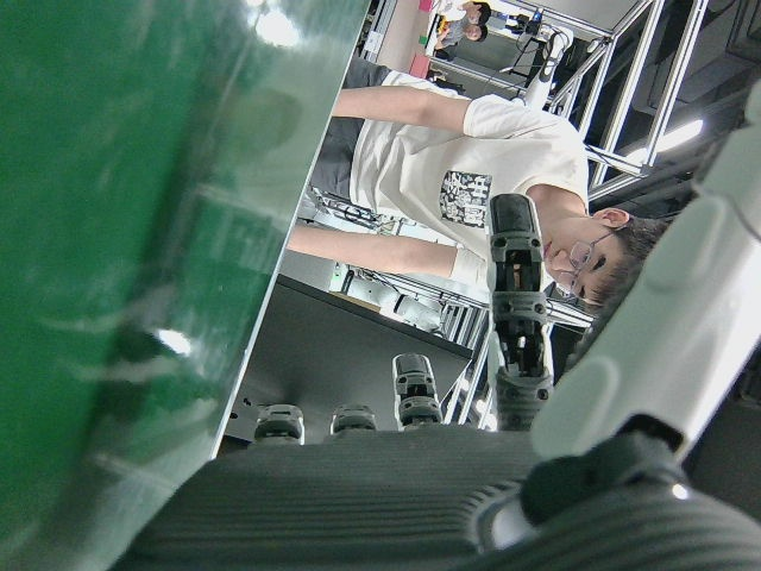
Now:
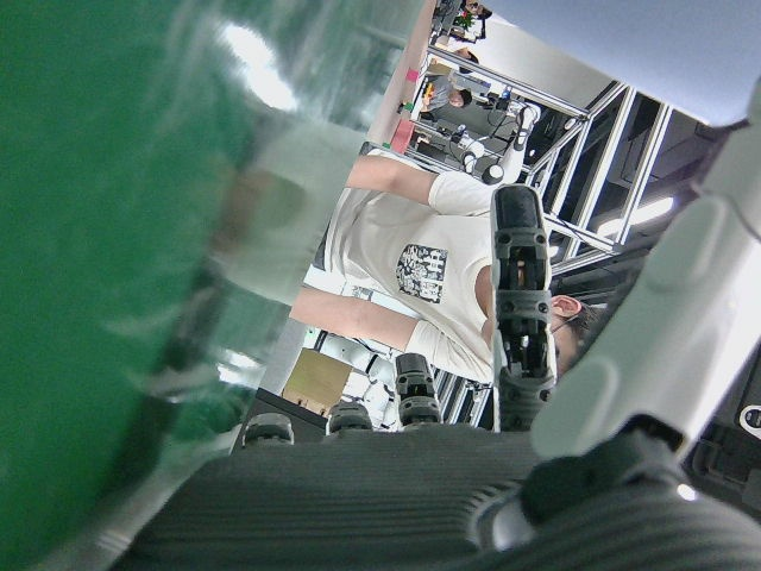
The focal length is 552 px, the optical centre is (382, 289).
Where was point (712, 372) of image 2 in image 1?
on the gripper
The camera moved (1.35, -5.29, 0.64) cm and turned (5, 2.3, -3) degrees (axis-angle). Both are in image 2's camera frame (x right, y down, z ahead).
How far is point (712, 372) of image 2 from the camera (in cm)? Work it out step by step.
Same point in image 1: it moves with the camera, so can't triangulate
Depth by eye ≈ 7.5 cm
